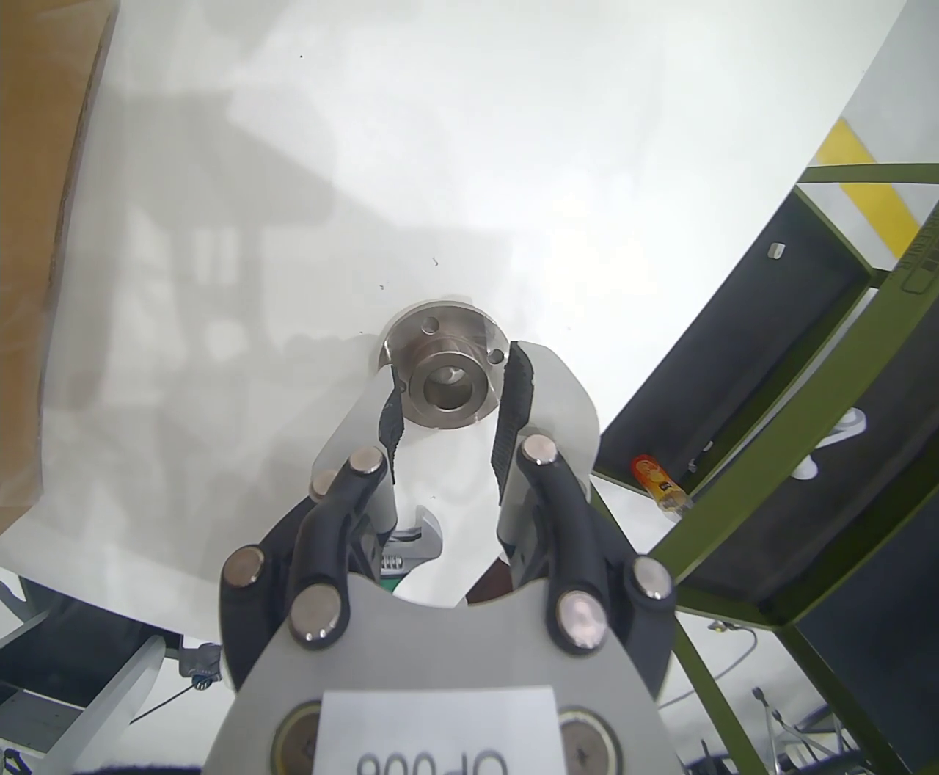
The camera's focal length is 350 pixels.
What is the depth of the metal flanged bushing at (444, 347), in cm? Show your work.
Physical size ≈ 5.0 cm
Opposite edges: (432, 427), (452, 301)
Size in pixels = √((452 - 432)² + (427 - 301)²) = 128 px
Depth = focal length · physical size / size in pixels = 350 · 5.0 / 128 = 13.7 cm
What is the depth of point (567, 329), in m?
0.146
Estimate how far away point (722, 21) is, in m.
0.102
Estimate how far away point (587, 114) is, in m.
0.114
